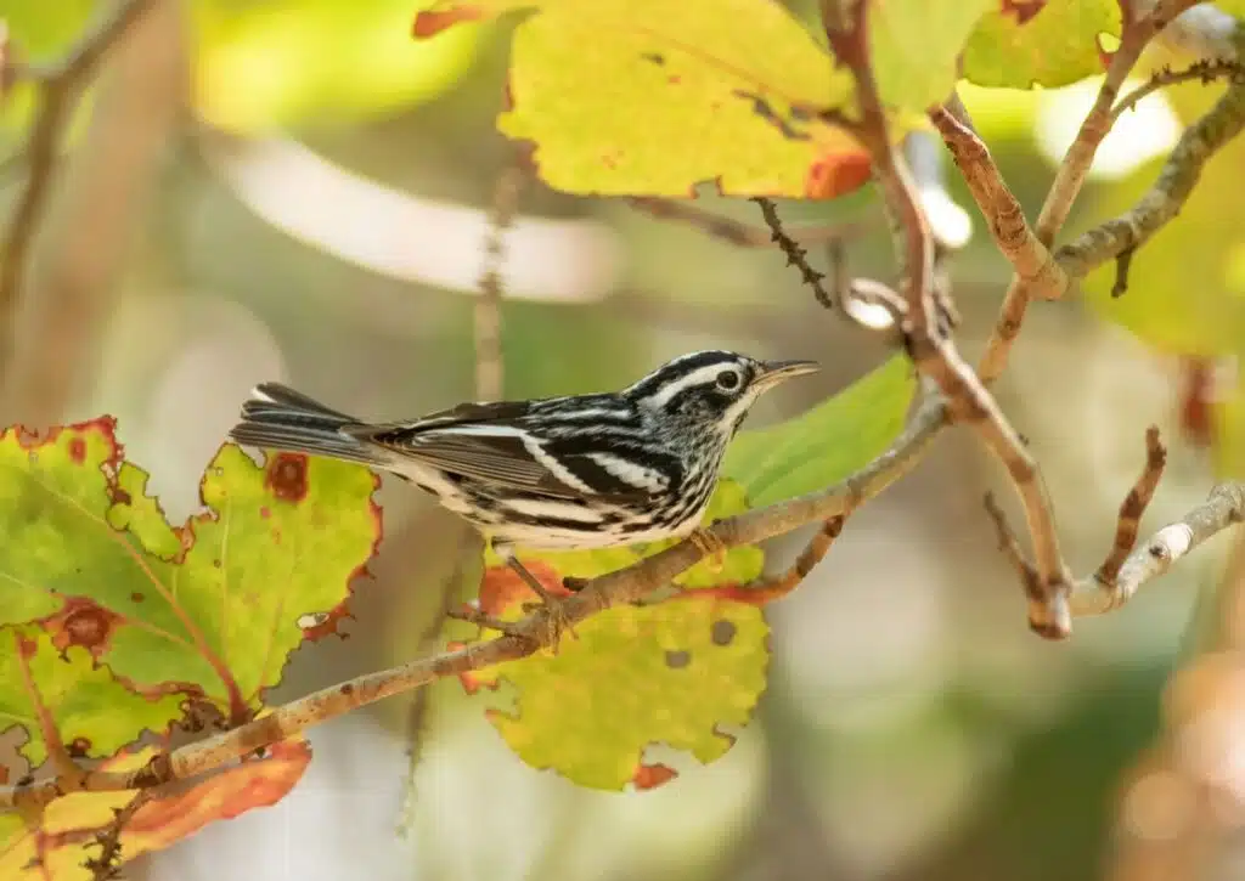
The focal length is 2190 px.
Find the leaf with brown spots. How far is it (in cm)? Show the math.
Position in the image: (632, 668)
Edges: (499, 728), (760, 609)
Apparent span = √((760 − 499)² + (728 − 609)²) = 287 px
Real span ≈ 6.0 cm
Distance = focal length × real span / apparent span = 2190 × 6.0 / 287 = 45.8 cm
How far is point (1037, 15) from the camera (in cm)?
43.8
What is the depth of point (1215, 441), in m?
0.607
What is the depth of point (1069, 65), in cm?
44.5
